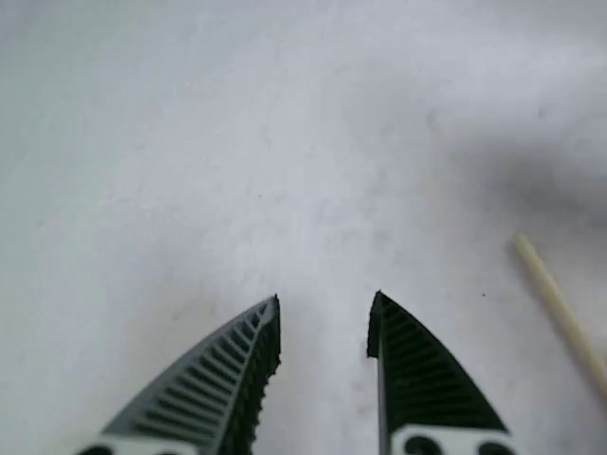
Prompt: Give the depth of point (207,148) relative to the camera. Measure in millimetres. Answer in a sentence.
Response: Point (207,148) appears at a camera distance of 247 mm.

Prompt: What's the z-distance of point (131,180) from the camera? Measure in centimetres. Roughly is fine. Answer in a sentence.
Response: The range from the camera to point (131,180) is 25 cm.

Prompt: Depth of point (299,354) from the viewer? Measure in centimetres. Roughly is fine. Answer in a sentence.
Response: Point (299,354) has a depth from the camera of 18 cm.

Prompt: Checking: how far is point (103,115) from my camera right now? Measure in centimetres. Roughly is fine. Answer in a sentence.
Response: In camera coordinates, point (103,115) has a depth of 28 cm.

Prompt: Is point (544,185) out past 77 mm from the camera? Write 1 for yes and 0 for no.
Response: 1

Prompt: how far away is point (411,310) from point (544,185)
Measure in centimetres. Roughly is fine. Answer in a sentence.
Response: As the crow flies, point (544,185) to point (411,310) is 8 cm.

